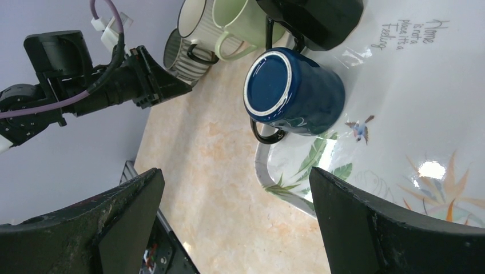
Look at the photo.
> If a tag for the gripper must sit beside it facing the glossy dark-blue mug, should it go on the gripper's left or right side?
Right
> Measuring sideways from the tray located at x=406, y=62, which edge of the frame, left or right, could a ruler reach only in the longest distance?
Left
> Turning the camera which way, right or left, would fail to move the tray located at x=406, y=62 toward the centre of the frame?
Left
